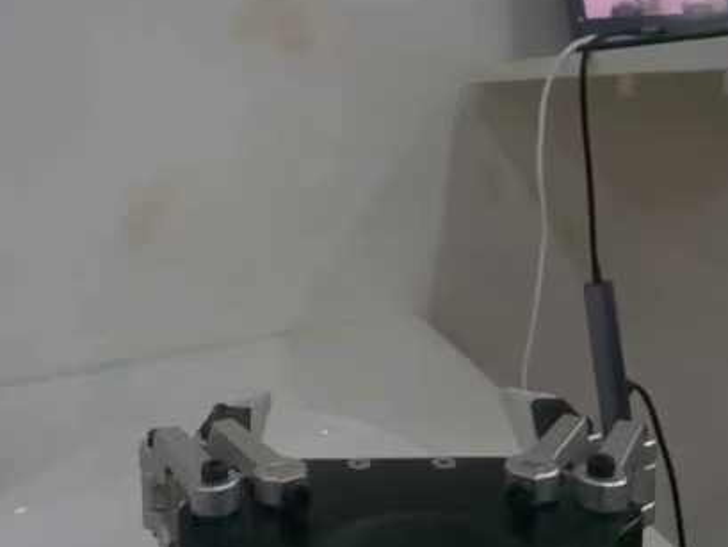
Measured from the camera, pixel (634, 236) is 0.743 m away.
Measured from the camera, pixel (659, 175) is 0.730 m away.
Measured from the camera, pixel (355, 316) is 0.663 m away.
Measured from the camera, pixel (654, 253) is 0.758 m away.
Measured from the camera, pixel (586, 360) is 0.767 m away.
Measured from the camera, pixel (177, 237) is 0.585 m away.
